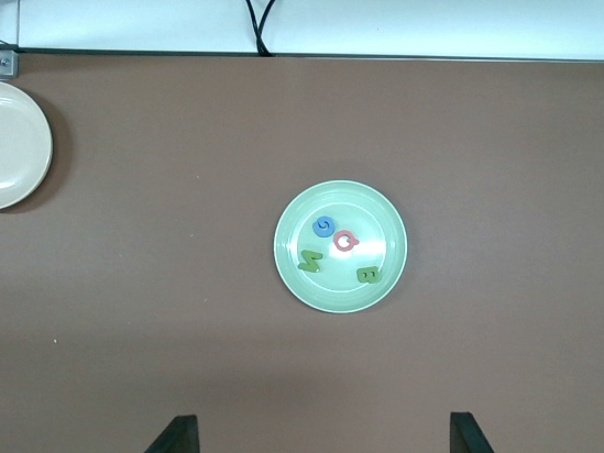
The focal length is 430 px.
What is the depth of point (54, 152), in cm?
66.2
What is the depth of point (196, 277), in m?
0.66
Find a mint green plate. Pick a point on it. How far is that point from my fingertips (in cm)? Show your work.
Where the fingertips would meet: pixel (324, 420), depth ≈ 16.4 cm
Mint green plate: pixel (341, 246), depth ≈ 65.1 cm
Ahead = object depth - fingertip depth = 65.1 - 16.4 = 48.7 cm
Right of the fingertips ≈ -0.6 cm
Down from the fingertips ≈ -8.8 cm
Total distance = √(ahead² + right² + down²) = √(48.7² + (-0.6)² + (-8.8)²) = 49.5 cm
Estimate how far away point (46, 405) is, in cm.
64.7
